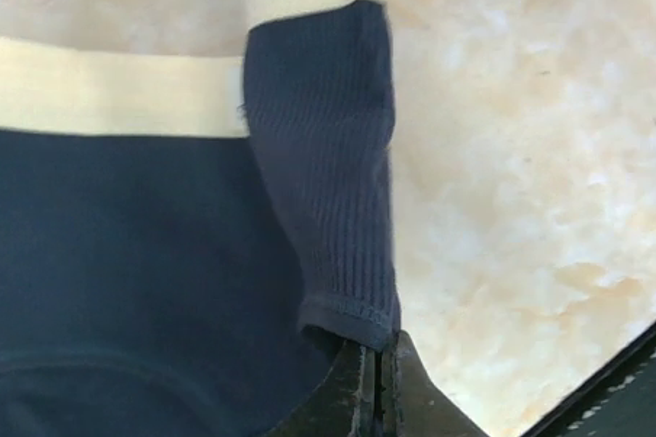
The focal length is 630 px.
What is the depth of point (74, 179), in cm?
23.8
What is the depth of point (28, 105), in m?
0.238
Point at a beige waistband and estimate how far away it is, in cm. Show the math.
Location: (0, 83)
Edges: (79, 134), (87, 51)
Apparent size = sqrt((87 - 79)^2 + (134 - 51)^2) = 83 px
True size: about 3.4 cm
Depth = focal length * true size / apparent size = 630 * 3.4 / 83 = 25.8 cm
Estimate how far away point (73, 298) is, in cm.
23.1
